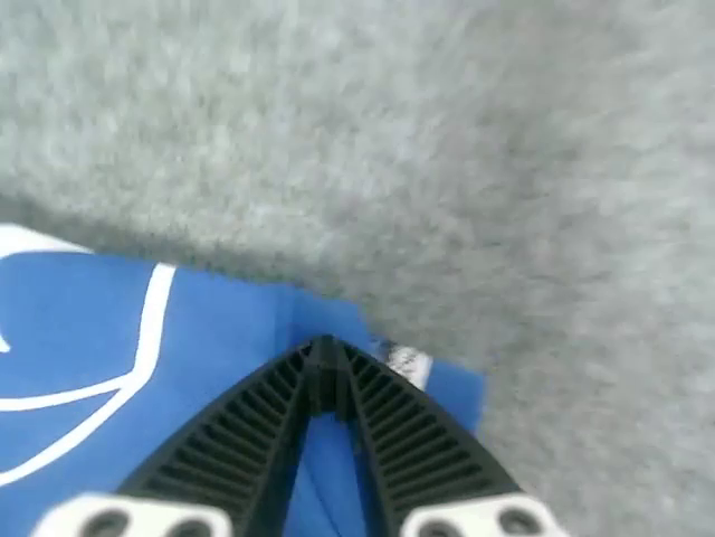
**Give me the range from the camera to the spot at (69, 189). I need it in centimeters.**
13.6 centimeters

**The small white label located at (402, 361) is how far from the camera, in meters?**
0.133 meters

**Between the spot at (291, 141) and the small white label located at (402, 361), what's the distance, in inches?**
2.7 inches

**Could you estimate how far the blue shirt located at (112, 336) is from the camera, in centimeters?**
12.7 centimeters

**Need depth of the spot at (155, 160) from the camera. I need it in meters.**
0.139 meters

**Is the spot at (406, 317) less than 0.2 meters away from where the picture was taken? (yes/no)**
yes

